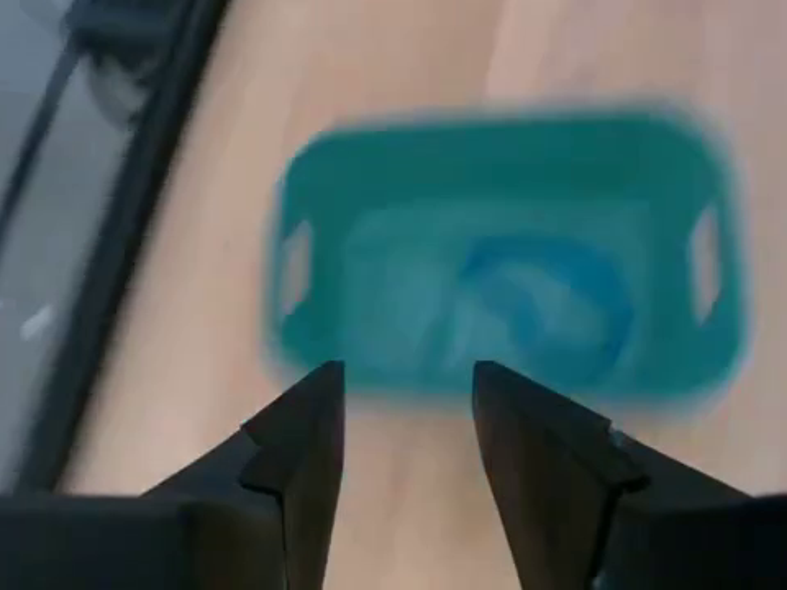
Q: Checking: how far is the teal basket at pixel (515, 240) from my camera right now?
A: Depth: 9.1 inches.
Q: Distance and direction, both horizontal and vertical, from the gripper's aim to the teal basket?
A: Slide 2.2 inches right and 0.0 inches up.
